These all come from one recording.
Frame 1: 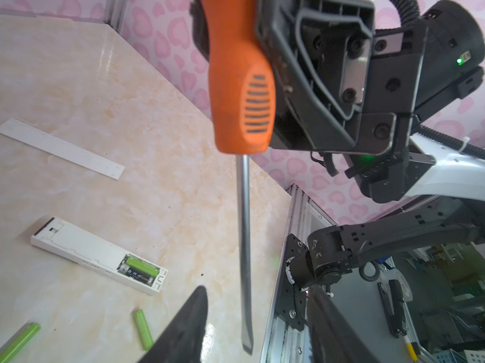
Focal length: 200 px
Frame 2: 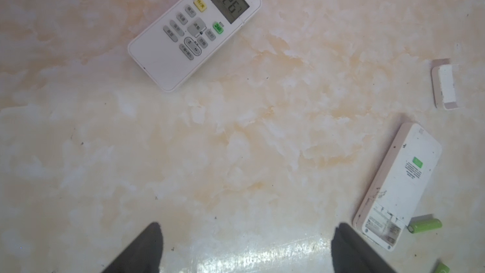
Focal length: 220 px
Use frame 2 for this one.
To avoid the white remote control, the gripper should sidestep right.
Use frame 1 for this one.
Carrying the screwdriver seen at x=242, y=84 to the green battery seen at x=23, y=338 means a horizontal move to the left in the frame.
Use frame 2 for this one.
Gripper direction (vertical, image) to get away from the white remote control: down.
